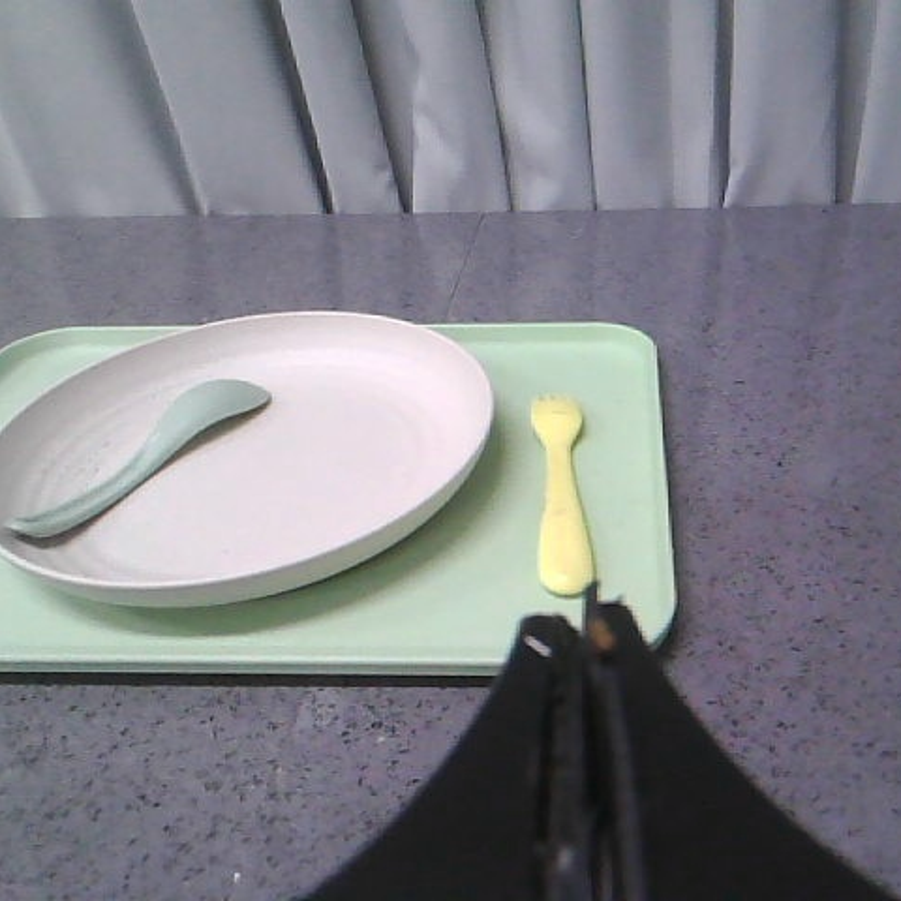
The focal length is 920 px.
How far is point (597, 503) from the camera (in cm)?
41.3
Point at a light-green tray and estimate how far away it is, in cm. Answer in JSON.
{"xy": [430, 609], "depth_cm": 36.1}
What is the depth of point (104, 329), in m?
0.562
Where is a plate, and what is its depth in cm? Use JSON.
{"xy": [368, 436], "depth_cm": 46.3}
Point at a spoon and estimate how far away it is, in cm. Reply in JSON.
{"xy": [214, 402], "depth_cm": 46.9}
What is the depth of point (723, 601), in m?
0.361
